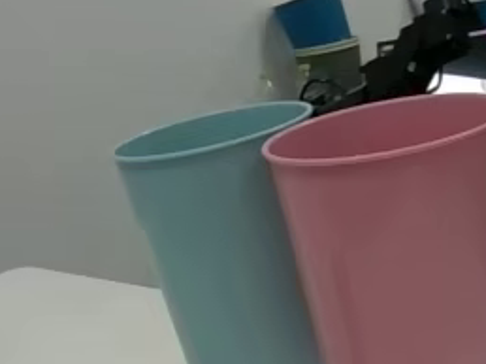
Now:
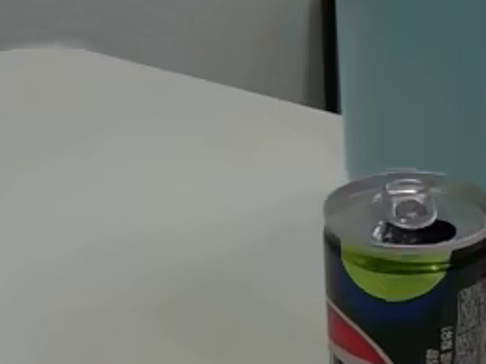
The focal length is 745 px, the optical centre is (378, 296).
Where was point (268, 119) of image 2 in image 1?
[162, 311]
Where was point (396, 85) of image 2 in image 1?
[184, 310]
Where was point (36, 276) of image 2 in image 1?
out of view
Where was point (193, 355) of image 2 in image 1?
out of view
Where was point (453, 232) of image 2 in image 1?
out of view
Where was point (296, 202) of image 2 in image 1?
out of view
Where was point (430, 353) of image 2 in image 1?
out of view
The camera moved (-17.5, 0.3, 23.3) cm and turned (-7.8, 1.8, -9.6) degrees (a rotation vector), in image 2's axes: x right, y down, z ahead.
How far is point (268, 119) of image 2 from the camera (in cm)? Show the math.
Same point in image 1: (162, 311)
Lens distortion: small
Corrected for the turn = (162, 311) rotated by (7.8, -1.8, 9.6) degrees = (143, 170)
Disparity in x = 143 - 268 = -125 px
Pixels from centre = 143 - 378 = -235 px
Depth = (focal length * move right - pixels from centre * move ahead) / disparity = (745 * (-17.5) - (-235) * 23.3) / (-125) = (-13037.5 - (-5475.5)) / (-125) = -7562 / (-125) = 60.5 cm
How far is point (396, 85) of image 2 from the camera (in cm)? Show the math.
Same point in image 1: (184, 310)
Lens distortion: small
Corrected for the turn = (184, 310) rotated by (7.8, -1.8, 9.6) degrees = (166, 173)
Disparity in x = 166 - 396 = -230 px
Pixels from centre = 166 - 378 = -212 px
Depth = (focal length * move right - pixels from centre * move ahead) / disparity = (745 * (-17.5) - (-212) * 23.3) / (-230) = (-13037.5 - (-4939.6)) / (-230) = -8097.9 / (-230) = 35.2 cm
